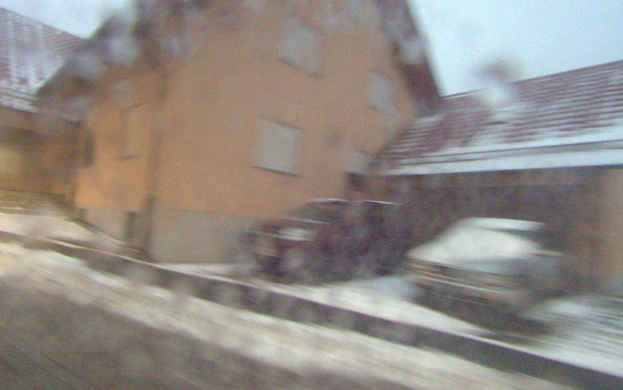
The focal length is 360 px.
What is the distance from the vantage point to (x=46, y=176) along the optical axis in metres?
12.7

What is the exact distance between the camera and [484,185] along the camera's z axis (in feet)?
32.3

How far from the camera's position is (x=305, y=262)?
6159 mm

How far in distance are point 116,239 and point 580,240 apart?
34.6 ft

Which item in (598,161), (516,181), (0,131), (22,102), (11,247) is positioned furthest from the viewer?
(0,131)

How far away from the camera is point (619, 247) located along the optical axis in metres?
9.93

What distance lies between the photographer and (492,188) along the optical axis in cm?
978

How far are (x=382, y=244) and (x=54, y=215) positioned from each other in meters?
10.2

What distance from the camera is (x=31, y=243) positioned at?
6856 millimetres

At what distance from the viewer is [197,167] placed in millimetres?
7449

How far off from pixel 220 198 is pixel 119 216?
2.83m

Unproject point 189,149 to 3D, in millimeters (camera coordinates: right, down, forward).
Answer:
(-2490, -882, 7351)

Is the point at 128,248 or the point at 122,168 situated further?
the point at 122,168

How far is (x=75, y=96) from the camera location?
1253 centimetres

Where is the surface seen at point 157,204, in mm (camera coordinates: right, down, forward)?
(-3121, 184, 7268)

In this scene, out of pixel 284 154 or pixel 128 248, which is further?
pixel 284 154

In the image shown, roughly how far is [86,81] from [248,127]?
6.97 m

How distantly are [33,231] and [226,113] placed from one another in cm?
506

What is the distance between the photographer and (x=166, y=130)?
735 centimetres

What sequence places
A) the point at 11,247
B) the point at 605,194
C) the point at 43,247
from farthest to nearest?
1. the point at 605,194
2. the point at 43,247
3. the point at 11,247

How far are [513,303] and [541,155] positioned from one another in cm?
452

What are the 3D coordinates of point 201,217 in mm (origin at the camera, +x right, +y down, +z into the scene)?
(-2300, 462, 7475)
